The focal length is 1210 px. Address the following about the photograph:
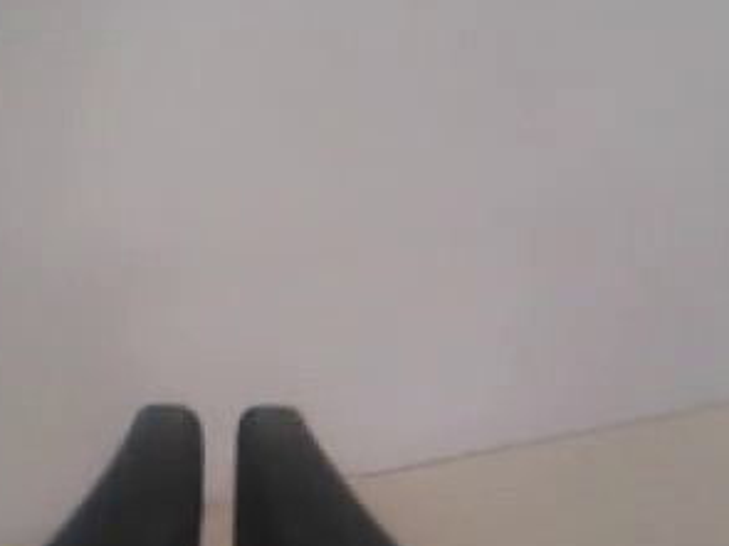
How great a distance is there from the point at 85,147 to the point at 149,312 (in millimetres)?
80

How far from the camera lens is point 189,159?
0.414 metres

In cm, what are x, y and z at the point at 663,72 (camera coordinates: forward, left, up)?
(50.0, -11.8, 8.0)

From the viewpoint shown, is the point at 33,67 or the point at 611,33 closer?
the point at 33,67

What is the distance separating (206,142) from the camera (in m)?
0.413

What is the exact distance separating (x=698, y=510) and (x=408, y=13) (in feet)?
1.140

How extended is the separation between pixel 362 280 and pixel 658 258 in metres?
0.154

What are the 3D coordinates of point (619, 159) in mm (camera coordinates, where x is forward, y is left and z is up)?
(517, -104, 47)

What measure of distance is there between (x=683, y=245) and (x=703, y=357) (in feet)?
0.267

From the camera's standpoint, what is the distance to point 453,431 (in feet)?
1.888

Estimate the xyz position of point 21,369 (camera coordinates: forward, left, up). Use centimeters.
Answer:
(43.5, 12.5, -3.5)

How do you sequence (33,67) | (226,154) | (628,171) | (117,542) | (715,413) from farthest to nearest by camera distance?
(715,413) > (628,171) > (226,154) > (33,67) > (117,542)

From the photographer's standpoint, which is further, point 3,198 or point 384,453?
point 384,453

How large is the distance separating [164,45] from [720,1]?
23.2 cm

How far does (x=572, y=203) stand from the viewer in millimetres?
521

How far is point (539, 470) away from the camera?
640mm

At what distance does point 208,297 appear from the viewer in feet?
1.498

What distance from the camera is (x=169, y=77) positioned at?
38.9cm

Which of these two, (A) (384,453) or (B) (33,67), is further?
(A) (384,453)

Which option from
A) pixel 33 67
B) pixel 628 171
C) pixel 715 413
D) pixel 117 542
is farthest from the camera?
pixel 715 413

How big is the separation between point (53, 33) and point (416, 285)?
7.92 inches

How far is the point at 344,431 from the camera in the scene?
0.541 meters

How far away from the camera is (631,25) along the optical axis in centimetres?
47.5
